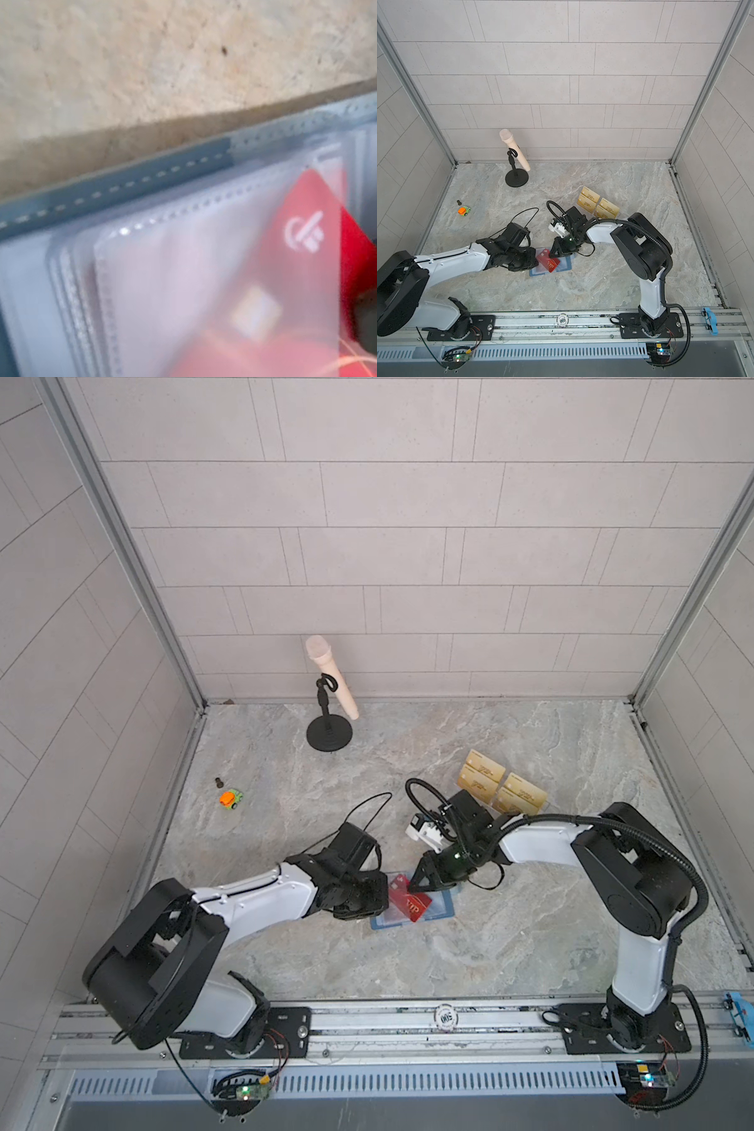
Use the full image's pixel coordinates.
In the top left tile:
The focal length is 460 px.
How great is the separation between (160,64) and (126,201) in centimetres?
2.3

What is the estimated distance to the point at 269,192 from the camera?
86 mm

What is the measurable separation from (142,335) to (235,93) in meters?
0.046

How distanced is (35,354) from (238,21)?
2.61 inches

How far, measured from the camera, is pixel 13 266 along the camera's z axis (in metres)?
0.071

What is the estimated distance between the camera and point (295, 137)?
0.326 feet

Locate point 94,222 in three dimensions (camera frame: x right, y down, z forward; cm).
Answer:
(-1.5, 0.6, 7.5)

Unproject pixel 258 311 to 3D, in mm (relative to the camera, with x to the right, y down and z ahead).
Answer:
(14, 23, 89)

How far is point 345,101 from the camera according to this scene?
0.347 ft

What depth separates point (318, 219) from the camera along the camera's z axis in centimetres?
9.2

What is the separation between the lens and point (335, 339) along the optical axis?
10.1cm

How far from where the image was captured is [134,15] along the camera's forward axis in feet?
0.264

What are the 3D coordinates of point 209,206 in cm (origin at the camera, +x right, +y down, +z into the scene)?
(0.4, 0.3, 8.1)

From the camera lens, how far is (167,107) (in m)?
0.086

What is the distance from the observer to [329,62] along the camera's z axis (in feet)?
0.337

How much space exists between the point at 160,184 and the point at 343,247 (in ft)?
0.138

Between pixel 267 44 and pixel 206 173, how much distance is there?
2.8cm

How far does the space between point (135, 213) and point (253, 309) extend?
31 mm
